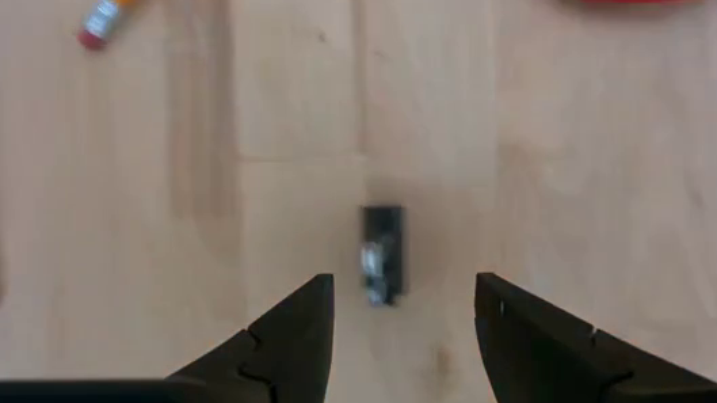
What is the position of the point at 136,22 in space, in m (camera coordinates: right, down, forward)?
(-0.082, -0.066, 0.162)

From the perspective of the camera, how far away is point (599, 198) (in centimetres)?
15.6

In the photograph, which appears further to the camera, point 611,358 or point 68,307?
point 68,307

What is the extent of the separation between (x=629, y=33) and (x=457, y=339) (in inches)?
4.89

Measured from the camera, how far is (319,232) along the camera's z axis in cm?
16.1

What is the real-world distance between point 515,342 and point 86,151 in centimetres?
16.3

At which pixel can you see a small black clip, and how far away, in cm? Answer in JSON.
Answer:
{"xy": [384, 254], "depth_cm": 15.6}

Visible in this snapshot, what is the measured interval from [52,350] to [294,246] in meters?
0.106

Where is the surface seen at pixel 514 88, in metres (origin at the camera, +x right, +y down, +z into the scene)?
(0.055, -0.040, 0.156)

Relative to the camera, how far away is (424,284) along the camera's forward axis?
0.160 m

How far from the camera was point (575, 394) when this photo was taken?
0.061 meters

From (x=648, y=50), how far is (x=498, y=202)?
7.4cm

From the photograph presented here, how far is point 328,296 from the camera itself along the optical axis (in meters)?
0.093

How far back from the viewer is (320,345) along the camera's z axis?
0.279 feet

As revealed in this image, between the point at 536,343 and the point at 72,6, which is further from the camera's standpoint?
the point at 72,6

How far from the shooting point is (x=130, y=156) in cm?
16.4

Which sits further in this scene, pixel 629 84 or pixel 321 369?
pixel 629 84

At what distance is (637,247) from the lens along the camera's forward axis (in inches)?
6.11
